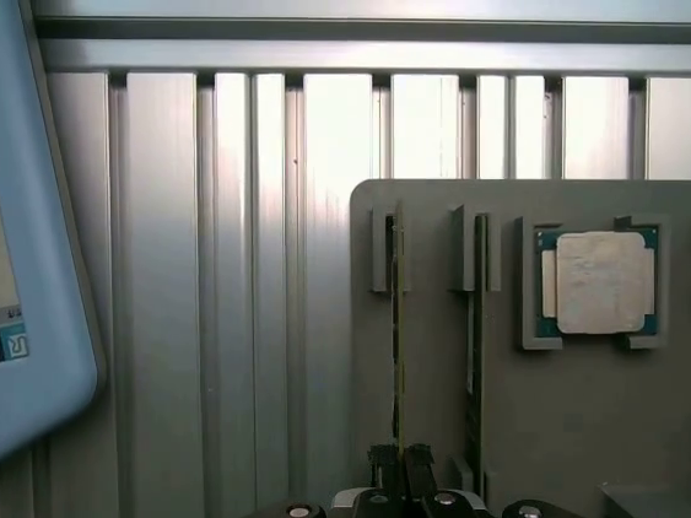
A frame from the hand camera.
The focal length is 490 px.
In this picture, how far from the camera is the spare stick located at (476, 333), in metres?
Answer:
0.198 metres
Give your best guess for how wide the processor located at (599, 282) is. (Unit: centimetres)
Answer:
5.1 centimetres
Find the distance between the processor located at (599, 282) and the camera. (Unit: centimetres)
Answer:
20.4 centimetres
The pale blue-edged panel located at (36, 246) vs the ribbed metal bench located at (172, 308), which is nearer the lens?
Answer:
the pale blue-edged panel
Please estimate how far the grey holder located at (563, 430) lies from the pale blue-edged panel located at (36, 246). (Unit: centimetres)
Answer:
23.6 centimetres
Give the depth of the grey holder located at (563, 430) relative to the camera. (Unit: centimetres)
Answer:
22.1 centimetres
